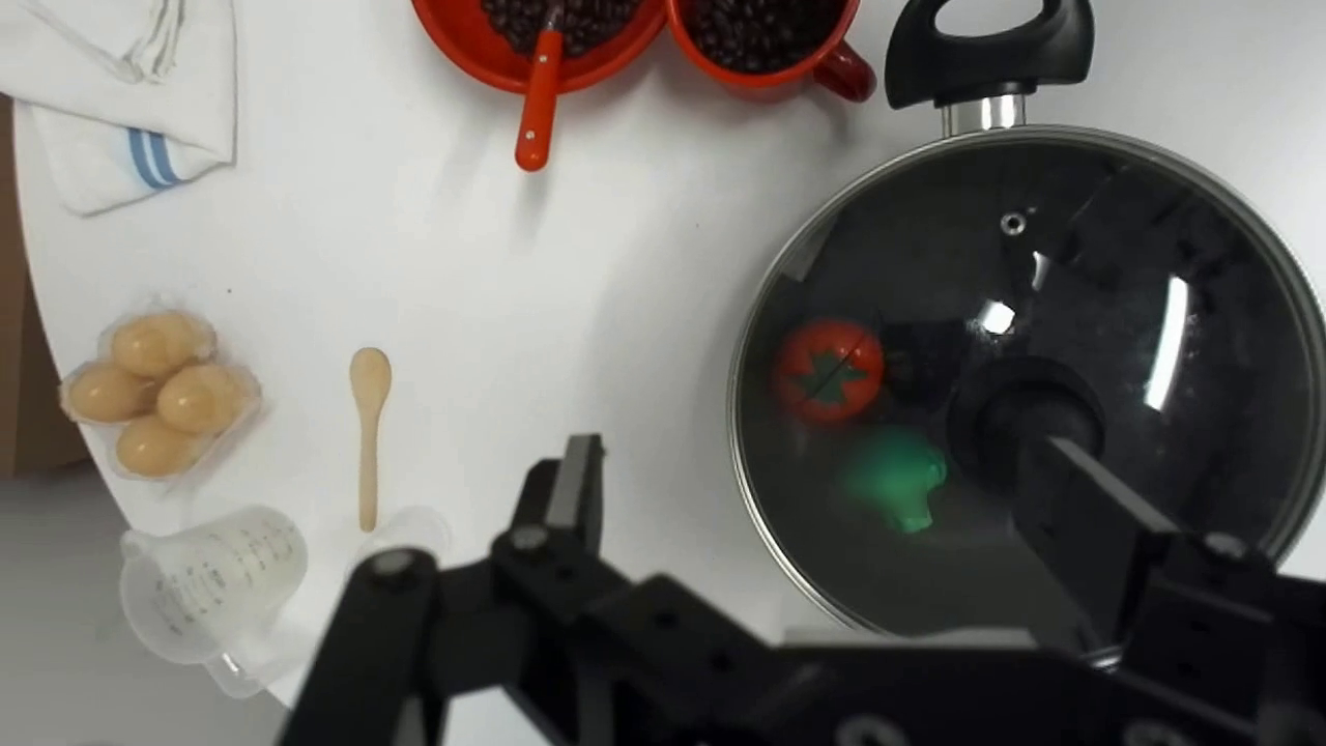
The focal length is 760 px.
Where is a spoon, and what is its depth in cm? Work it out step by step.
Position in the image: (370, 369)
Opposite edges: (370, 348), (370, 531)
Size in the image = 531 − 348 = 183 px
Physical size ≈ 13.0 cm
Depth = focal length × physical size ÷ size in the image = 760 × 13.0 ÷ 183 = 54.0 cm
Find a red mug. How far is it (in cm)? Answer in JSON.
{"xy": [835, 65], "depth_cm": 37.8}
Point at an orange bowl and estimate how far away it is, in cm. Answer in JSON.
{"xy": [467, 39], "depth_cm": 42.3}
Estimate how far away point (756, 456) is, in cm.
37.2
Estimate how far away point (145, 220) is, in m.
0.535
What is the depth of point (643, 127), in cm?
45.2
